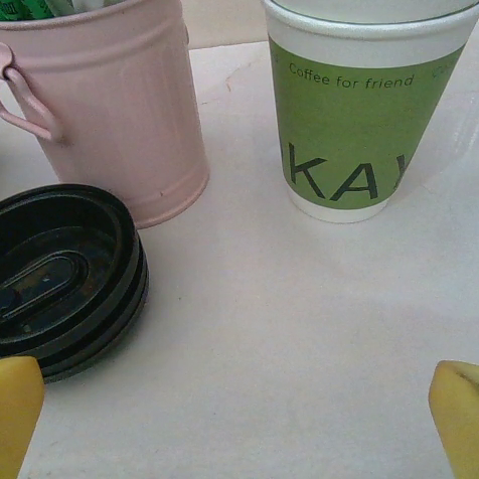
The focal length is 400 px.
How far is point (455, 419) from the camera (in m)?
0.085
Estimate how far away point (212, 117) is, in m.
0.298
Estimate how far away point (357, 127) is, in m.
0.165
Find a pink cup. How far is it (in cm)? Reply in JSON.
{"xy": [100, 78], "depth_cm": 16.1}
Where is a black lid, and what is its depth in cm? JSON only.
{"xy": [42, 278], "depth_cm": 18.0}
